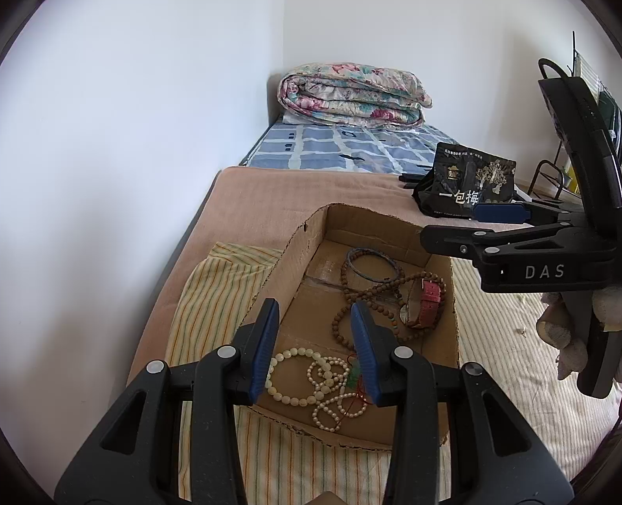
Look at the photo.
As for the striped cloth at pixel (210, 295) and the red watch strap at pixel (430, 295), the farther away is the striped cloth.
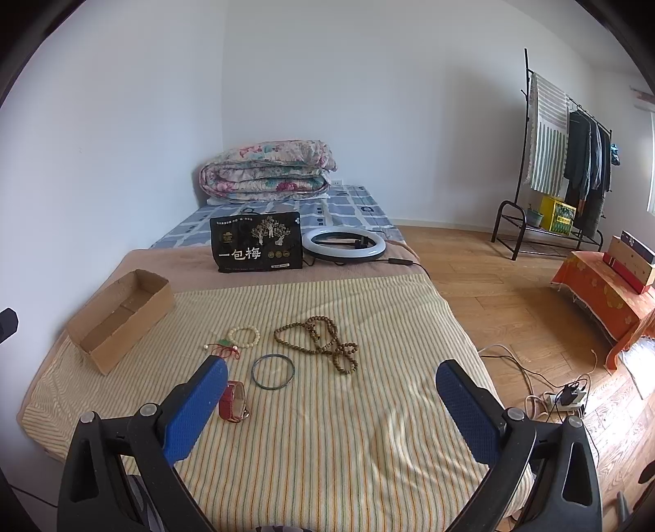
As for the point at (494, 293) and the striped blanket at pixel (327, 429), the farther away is the point at (494, 293).
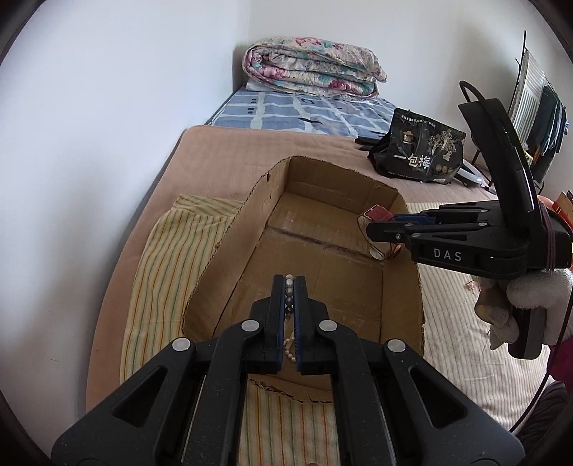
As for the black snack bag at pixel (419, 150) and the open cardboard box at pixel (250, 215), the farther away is the black snack bag.
